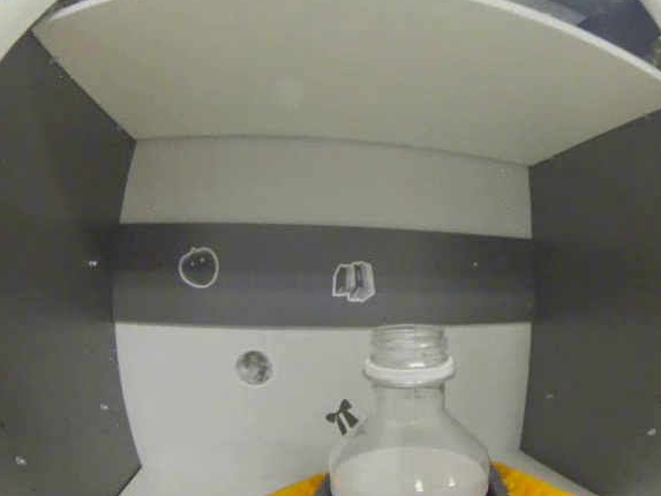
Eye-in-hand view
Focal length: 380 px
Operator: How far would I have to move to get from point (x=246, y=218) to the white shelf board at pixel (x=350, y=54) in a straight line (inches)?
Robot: Around 8.6 inches.
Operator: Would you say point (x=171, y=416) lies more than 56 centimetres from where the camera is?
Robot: No.
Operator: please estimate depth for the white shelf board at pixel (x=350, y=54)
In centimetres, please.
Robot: Around 24.9 centimetres.
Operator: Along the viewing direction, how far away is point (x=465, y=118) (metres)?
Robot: Around 0.337 metres.
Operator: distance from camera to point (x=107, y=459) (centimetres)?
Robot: Around 27.2 centimetres.
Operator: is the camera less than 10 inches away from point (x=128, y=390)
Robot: No.
